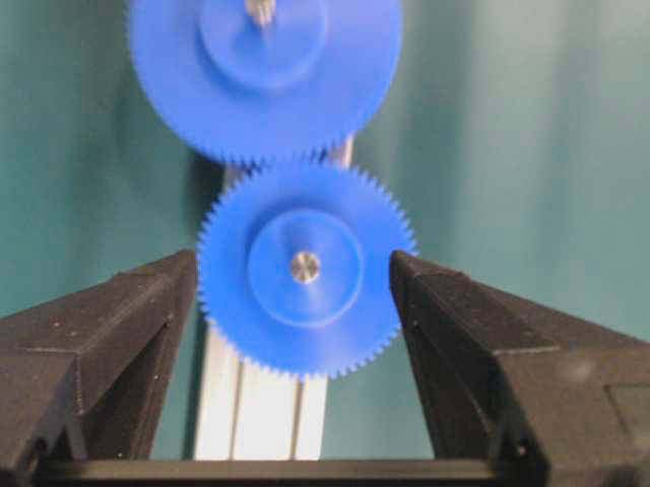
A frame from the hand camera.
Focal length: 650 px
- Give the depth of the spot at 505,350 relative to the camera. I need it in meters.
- Depth: 0.100 meters.
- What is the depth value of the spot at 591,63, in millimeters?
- About 345 millimeters from the camera.
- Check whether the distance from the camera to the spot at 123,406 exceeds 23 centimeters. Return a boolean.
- false
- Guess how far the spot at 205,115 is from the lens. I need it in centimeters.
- Looks like 27.3 centimeters.
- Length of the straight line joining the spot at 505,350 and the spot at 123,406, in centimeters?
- That's roughly 7.6 centimeters.
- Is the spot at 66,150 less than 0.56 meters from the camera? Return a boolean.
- true
